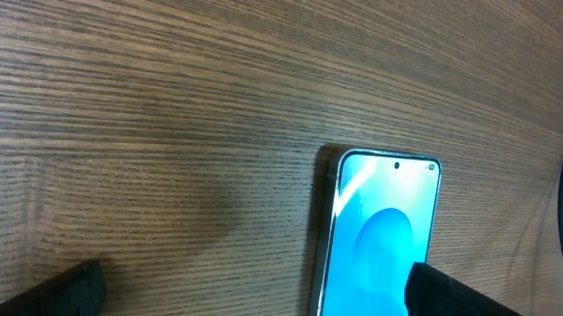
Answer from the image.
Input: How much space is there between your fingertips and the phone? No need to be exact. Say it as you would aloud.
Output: Eight centimetres.
